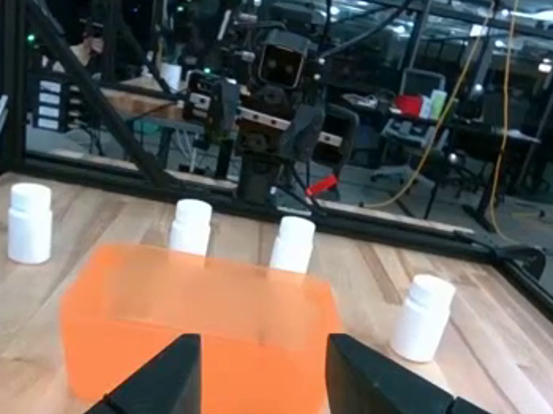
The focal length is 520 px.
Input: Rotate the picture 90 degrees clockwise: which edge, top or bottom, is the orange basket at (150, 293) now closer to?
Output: top
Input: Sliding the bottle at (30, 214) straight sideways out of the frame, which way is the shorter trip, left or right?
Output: left
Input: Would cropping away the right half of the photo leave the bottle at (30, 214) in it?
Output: yes
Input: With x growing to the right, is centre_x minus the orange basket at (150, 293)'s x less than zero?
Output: no
